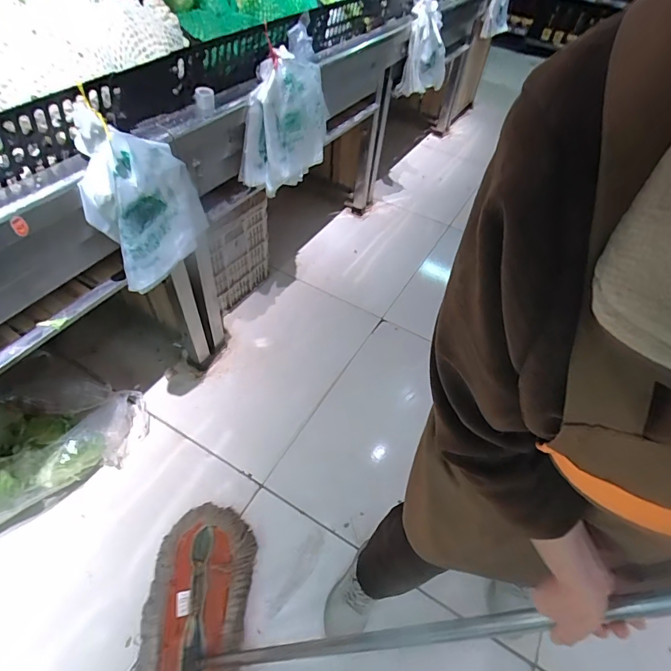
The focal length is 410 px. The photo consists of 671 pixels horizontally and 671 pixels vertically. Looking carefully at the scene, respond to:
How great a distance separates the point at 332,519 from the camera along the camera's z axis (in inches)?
48.18

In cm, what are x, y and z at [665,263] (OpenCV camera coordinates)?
(10.3, -2.2, 12.9)

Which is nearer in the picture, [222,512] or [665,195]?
[665,195]

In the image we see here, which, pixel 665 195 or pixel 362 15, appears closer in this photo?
pixel 665 195

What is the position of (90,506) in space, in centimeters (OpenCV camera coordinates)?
(-71.1, 49.5, 119.7)

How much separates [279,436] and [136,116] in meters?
1.004

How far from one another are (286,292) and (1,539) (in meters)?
1.255

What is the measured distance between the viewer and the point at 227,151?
109.0 cm

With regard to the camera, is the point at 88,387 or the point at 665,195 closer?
the point at 665,195

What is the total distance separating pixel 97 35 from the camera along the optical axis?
0.692m

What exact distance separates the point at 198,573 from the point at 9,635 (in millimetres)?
442

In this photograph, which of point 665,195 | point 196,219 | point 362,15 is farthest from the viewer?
point 362,15

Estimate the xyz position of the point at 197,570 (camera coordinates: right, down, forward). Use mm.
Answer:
(-355, 603, 1064)

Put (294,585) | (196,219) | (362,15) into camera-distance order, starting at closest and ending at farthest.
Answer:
(196,219) < (294,585) < (362,15)

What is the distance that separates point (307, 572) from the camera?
43.95 inches

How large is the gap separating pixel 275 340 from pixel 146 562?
851 mm

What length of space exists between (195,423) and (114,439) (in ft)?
0.791

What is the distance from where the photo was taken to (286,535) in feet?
3.845

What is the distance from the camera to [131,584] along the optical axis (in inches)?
42.66

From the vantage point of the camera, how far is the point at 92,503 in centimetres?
120.3

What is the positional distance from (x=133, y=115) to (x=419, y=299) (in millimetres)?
1416

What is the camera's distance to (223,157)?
108.9 cm

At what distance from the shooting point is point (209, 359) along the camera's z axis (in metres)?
1.514
